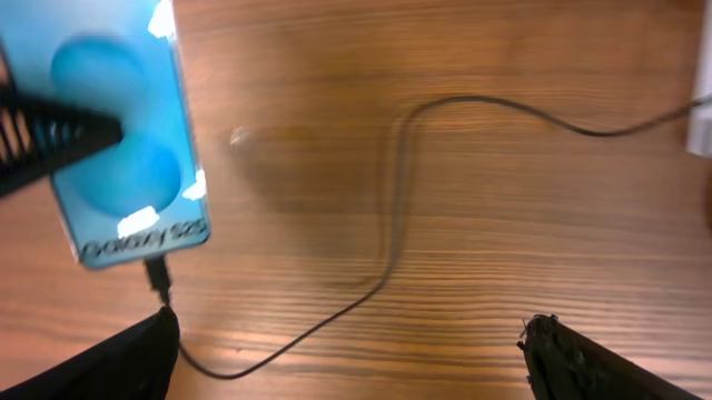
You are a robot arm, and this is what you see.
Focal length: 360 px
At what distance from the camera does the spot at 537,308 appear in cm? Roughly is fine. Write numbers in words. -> thirty-six centimetres
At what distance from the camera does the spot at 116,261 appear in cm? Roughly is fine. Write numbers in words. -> twenty centimetres
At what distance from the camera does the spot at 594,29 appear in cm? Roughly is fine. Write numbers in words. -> thirty-two centimetres
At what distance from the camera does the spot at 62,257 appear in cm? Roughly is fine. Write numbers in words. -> forty-three centimetres
